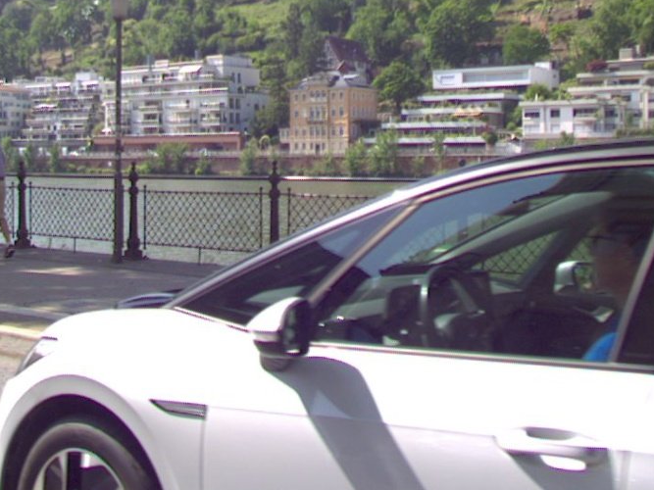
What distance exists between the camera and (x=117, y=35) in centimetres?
1238

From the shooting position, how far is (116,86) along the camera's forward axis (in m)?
12.4

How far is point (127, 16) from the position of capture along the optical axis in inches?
494

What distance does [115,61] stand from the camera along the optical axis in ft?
40.7
